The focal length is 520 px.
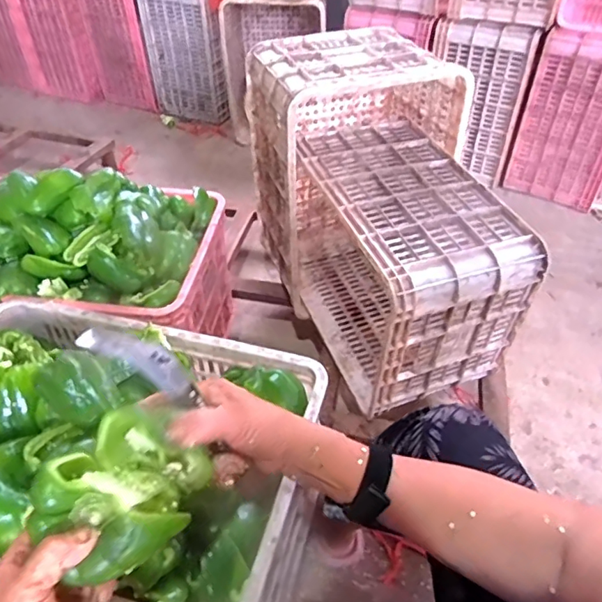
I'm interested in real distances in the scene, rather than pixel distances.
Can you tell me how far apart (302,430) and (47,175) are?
0.668 m

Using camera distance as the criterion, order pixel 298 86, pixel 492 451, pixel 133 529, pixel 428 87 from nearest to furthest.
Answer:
pixel 133 529
pixel 492 451
pixel 298 86
pixel 428 87

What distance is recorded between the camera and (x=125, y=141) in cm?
198.5

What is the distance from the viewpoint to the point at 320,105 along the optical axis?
44.82 inches

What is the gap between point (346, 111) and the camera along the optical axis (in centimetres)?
115.7

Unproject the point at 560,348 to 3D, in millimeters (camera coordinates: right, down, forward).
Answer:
(586, 106, 1181)

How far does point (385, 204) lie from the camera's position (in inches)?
35.73

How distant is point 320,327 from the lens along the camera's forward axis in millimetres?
1123

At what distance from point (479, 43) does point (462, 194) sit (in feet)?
2.088

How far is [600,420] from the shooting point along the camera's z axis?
105.7 centimetres

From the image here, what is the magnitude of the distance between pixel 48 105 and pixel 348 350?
187.0cm

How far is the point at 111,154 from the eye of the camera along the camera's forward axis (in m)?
1.748

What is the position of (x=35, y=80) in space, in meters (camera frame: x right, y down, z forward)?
(-1.125, -0.936, 2.220)

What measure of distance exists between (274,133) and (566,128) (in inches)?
31.08

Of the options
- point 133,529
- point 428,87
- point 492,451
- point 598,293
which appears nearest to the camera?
point 133,529

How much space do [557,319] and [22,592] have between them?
1205mm

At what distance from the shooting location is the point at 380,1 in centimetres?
141.0

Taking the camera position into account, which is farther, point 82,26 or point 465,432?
point 82,26

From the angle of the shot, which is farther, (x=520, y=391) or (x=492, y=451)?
(x=520, y=391)

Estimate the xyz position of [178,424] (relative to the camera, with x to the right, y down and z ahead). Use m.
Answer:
(-0.094, 0.094, 0.398)

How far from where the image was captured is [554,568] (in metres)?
0.388

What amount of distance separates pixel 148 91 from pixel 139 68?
8.6cm

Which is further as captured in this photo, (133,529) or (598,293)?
(598,293)
